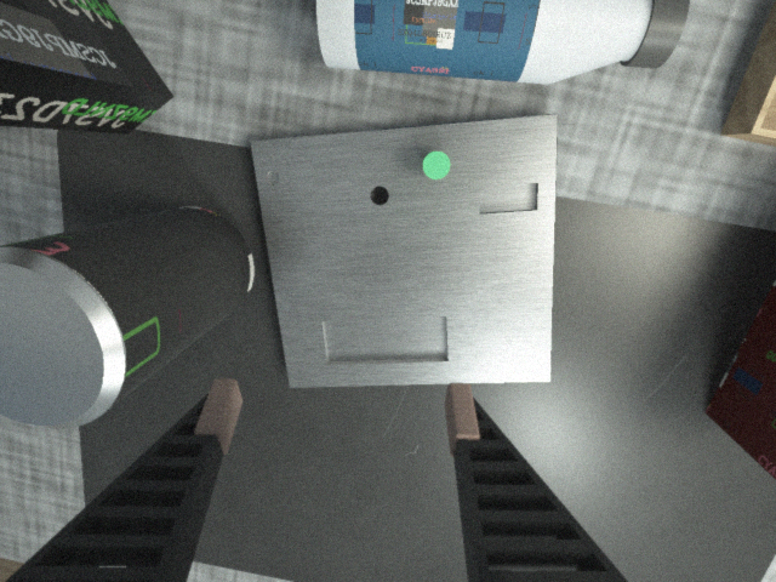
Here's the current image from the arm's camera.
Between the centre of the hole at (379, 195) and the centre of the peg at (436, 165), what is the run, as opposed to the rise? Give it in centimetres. approx. 3.2 centimeters
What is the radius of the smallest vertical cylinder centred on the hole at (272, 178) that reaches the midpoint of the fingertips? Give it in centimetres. approx. 8.0 centimeters
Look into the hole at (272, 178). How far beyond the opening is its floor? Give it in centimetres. approx. 0.4 centimeters
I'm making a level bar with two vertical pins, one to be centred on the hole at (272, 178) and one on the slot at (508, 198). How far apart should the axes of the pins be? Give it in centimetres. approx. 12.0 centimeters
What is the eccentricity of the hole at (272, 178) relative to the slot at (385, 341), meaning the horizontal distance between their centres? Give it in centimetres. approx. 10.6 centimeters
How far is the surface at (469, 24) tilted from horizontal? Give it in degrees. approx. 23 deg
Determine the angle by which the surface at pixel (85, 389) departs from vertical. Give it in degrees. approx. 90 deg
